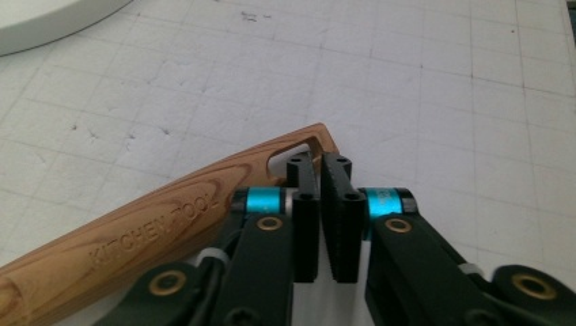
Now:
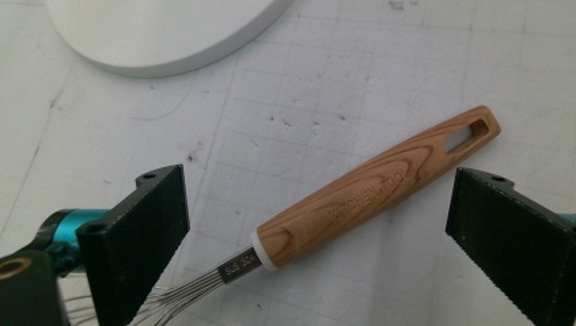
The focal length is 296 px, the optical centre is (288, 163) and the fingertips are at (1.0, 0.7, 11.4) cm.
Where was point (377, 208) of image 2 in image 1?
[170, 246]
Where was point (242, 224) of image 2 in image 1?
out of view
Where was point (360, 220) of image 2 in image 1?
[143, 266]
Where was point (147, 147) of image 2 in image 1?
out of view
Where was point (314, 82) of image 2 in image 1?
[140, 87]
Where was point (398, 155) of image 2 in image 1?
[207, 175]
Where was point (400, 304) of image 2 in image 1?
out of view
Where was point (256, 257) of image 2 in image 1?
out of view
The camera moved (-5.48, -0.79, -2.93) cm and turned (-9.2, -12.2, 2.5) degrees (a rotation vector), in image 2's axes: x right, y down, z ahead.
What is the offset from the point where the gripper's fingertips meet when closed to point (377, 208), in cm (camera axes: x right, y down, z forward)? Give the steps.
In image 1: (170, 246)
Lens distortion: small
Corrected for the turn = (170, 246) rotated by (9.2, 12.2, -2.5) degrees = (243, 197)
Parallax in x = 243 − 377 = -134 px
Pixels from centre = 243 − 288 = -45 px
Depth = (focal length × move right − pixels from centre × move ahead) ÷ parallax = (296 × (-5.48) − (-45) × (-2.93)) ÷ (-134) = (-1622.08 − 131.85) ÷ (-134) = -1753.93 ÷ (-134) = 13.1 cm
Right of the camera = (x − centre x) × depth ÷ focal length = (377 − 288) × 13.1 ÷ 296 = 3.9 cm
Down from the camera = (y − centre y) × depth ÷ focal length = (208 − 163) × 13.1 ÷ 296 = 2.0 cm
From the fingertips = (right, down, depth) − fingertips = (3.9, 2.0, 13.1) − (1.0, 0.7, 11.4) = (2.9, 1.3, 1.7) cm
Between the fingers? maybe
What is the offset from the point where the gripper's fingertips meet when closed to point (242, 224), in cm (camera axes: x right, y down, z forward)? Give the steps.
In image 1: out of view, so can't triangulate
Depth by eye ≈ 15.5 cm
Right of the camera = (x − centre x) × depth ÷ focal length = (242 − 288) × 15.5 ÷ 296 = -2.4 cm
Down from the camera = (y − centre y) × depth ÷ focal length = (224 − 163) × 15.5 ÷ 296 = 3.2 cm
From the fingertips = (right, down, depth) − fingertips = (-2.4, 3.2, 15.5) − (1.0, 0.7, 11.4) = (-3.4, 2.5, 4.1) cm
Between the fingers? no
